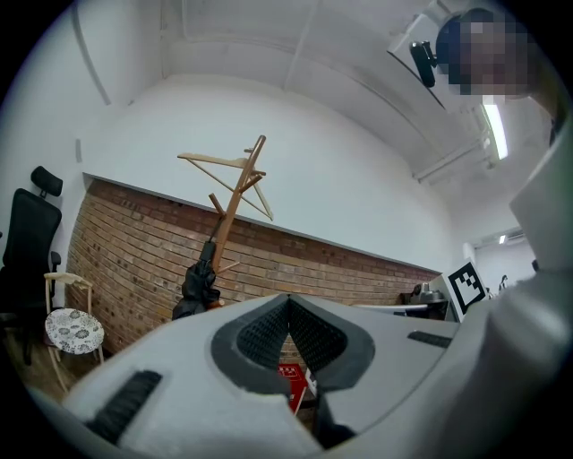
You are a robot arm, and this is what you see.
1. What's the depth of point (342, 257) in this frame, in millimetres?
1014
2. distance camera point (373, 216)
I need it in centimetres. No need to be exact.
106
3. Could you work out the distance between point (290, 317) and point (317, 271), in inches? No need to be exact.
35
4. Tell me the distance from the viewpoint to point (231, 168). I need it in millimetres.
793
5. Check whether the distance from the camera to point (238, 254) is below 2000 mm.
yes
